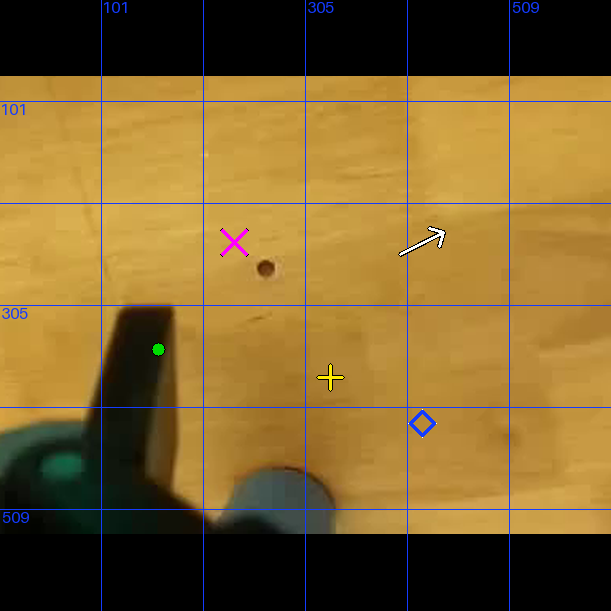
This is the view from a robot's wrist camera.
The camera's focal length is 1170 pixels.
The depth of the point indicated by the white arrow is 55.6 centimeters.
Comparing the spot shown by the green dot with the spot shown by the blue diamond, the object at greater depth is the spot shown by the blue diamond.
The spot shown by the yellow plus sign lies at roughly 59.3 centimeters from the camera.
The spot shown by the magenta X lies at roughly 57.1 centimeters from the camera.
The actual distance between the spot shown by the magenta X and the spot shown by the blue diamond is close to 13.3 centimeters.
